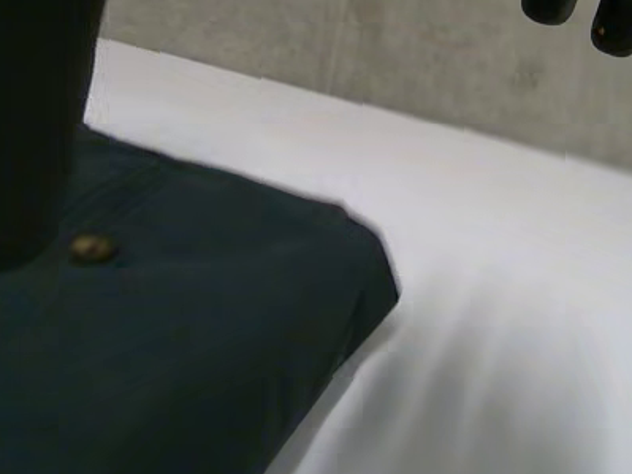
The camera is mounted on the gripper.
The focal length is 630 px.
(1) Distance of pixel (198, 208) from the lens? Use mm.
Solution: That's 265 mm.
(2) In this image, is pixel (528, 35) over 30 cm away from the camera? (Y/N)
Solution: Y
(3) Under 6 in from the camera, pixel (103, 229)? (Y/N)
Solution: N
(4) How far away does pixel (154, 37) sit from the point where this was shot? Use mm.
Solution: Approximately 773 mm.
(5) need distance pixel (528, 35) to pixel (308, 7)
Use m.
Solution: I get 0.24 m.
